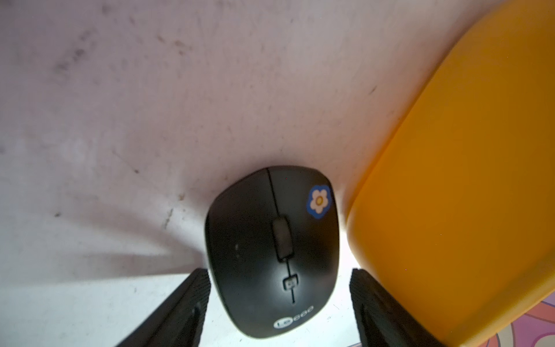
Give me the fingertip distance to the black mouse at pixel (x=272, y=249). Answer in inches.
1.2
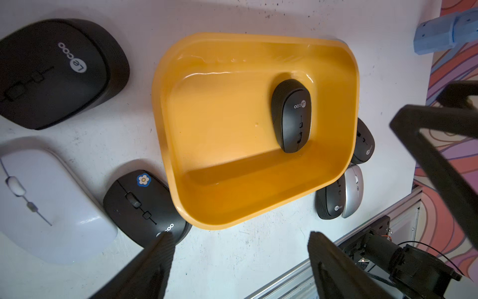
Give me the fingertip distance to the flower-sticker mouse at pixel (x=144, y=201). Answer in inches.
4.7
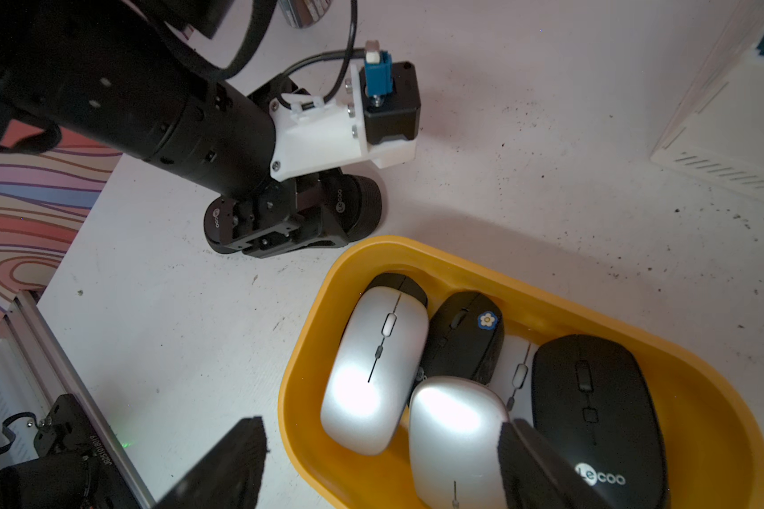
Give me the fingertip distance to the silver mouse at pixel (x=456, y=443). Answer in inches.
3.8
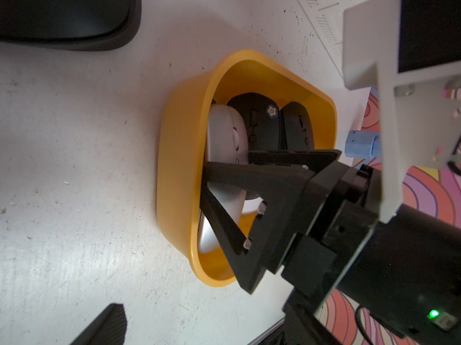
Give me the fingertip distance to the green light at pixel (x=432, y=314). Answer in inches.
4.3
